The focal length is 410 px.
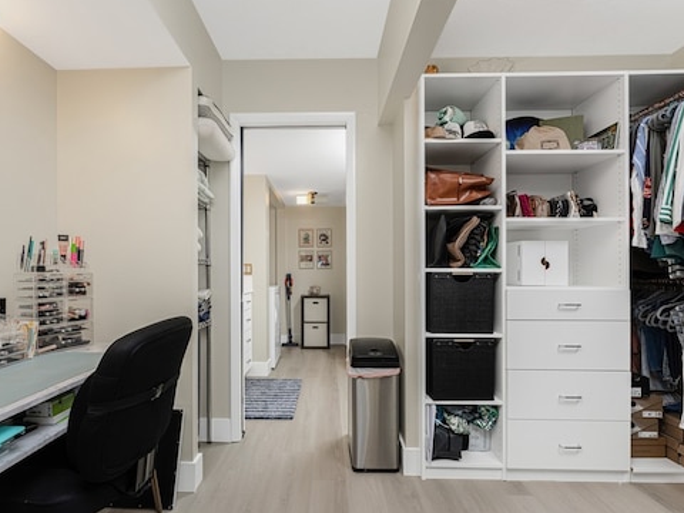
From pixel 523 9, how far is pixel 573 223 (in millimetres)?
1162

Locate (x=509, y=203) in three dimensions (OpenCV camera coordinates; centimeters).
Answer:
(95, -30, 243)

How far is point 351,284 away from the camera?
2.72 meters

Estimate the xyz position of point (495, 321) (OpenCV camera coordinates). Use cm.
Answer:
(85, 37, 235)

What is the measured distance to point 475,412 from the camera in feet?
7.83

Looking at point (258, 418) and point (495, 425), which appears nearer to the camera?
point (495, 425)

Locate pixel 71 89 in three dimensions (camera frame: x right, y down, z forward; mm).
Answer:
(-1390, -857, 2078)

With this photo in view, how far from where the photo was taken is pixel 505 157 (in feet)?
7.65

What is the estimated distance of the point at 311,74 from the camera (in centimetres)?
273

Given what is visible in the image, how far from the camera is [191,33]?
210 centimetres

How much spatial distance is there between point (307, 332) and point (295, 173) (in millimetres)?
2659

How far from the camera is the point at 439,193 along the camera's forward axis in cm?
234

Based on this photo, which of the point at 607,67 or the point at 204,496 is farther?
the point at 607,67

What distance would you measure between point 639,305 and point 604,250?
38 centimetres

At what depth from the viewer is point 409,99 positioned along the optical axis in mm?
2382

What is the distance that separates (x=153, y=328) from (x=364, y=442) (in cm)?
157

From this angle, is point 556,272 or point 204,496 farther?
point 556,272

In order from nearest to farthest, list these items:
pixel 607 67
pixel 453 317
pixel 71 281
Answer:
pixel 71 281, pixel 453 317, pixel 607 67

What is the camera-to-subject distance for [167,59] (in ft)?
6.59

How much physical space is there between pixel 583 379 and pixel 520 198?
1.05m

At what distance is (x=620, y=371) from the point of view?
90.6 inches

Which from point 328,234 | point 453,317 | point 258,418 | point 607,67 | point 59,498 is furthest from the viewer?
point 328,234

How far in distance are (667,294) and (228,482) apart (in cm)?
263
